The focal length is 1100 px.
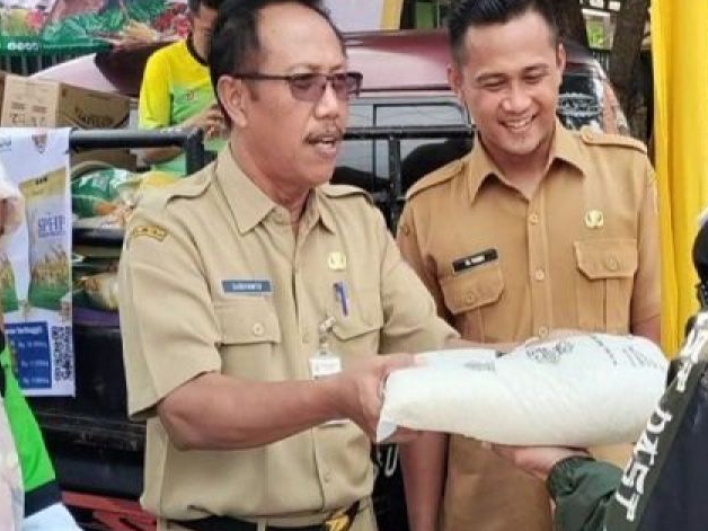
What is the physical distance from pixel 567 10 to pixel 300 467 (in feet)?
20.1

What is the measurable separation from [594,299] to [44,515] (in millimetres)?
1219

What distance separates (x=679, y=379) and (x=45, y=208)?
2.09m

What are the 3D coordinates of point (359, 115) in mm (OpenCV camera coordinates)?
(19, -524, 3887)

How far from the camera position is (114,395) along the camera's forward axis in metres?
2.89

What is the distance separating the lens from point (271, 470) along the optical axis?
196 cm

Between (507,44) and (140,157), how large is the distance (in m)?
1.70

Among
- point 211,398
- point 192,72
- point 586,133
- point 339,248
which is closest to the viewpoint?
point 211,398

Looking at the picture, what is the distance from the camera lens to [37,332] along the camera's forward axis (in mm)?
2929

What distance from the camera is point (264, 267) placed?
2.06 m

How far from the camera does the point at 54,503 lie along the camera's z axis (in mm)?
1973

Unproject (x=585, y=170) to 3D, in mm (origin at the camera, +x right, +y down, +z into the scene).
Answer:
(521, -213, 2464)

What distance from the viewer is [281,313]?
206 cm

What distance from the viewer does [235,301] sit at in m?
2.00

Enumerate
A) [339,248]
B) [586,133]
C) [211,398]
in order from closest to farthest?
[211,398] → [339,248] → [586,133]

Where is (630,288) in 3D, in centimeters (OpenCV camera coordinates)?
(62, 5, 244)

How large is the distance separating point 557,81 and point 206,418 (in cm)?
113

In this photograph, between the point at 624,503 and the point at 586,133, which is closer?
the point at 624,503

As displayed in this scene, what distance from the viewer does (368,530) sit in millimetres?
2138

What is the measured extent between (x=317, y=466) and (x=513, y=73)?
0.94 metres

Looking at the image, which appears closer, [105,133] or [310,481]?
[310,481]

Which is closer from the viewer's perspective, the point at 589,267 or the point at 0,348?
the point at 0,348

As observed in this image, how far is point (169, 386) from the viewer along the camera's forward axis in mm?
1874
